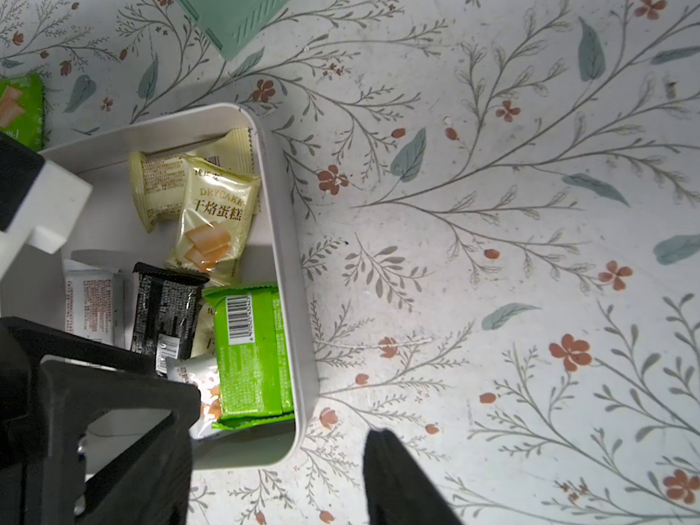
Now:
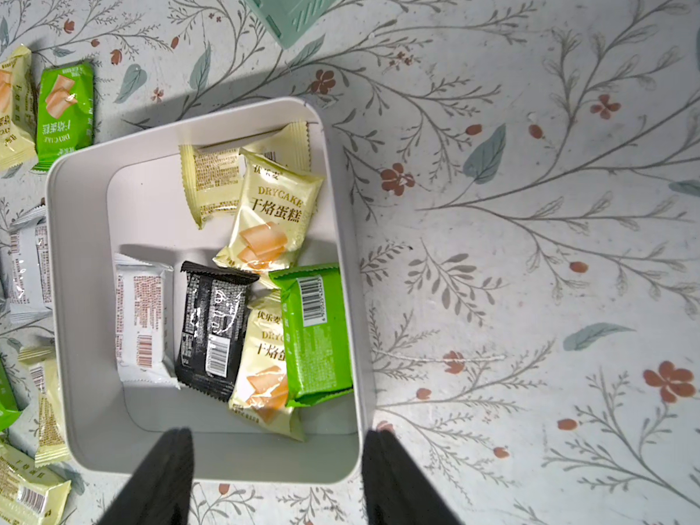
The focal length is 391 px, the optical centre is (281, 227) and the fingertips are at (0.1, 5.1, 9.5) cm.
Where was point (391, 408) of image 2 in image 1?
[333, 395]
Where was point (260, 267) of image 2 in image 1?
[206, 266]
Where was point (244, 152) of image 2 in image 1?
[185, 156]
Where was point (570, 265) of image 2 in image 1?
[484, 252]
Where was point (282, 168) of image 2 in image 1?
[222, 170]
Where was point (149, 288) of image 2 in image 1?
[99, 292]
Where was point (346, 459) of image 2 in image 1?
[285, 442]
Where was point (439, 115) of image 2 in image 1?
[368, 121]
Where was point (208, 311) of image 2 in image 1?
[158, 311]
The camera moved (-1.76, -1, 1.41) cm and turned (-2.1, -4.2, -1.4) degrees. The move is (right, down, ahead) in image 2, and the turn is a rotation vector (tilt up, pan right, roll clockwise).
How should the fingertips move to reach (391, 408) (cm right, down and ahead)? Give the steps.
Same point in image 1: (333, 395)
Lens distortion: small
Corrected for the turn = (333, 395) rotated by (2.1, 4.2, 1.4) degrees = (358, 382)
Shift in x = 358 - 391 = -33 px
Pixels from centre = 358 - 281 = 77 px
Depth = (focal length * move right - pixels from centre * move ahead) / shift = (391 * (-1.76) - 77 * 1.41) / (-33) = (-688.16 - 108.57) / (-33) = -796.73 / (-33) = 24.1 cm
Right of the camera: about 6.9 cm
Down from the camera: about 10.5 cm
Offset = (right, down, depth) - fingertips = (6.9, 10.5, 24.1) - (0.1, 5.1, 9.5) = (6.8, 5.4, 14.6) cm
Between the fingers? no
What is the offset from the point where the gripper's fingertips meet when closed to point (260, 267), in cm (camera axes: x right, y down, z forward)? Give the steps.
Same point in image 1: (206, 266)
Lens distortion: small
Corrected for the turn = (206, 266) rotated by (2.1, 4.2, 1.4) degrees = (235, 250)
Shift in x = 235 - 260 = -25 px
Pixels from centre = 235 - 281 = -46 px
Depth = (focal length * move right - pixels from centre * move ahead) / shift = (391 * (-1.76) - (-46) * 1.41) / (-25) = (-688.16 - (-64.86)) / (-25) = -623.3 / (-25) = 24.9 cm
Right of the camera: about -1.3 cm
Down from the camera: about 2.4 cm
Offset = (right, down, depth) - fingertips = (-1.3, 2.4, 24.9) - (0.1, 5.1, 9.5) = (-1.4, -2.7, 15.4) cm
Between the fingers? no
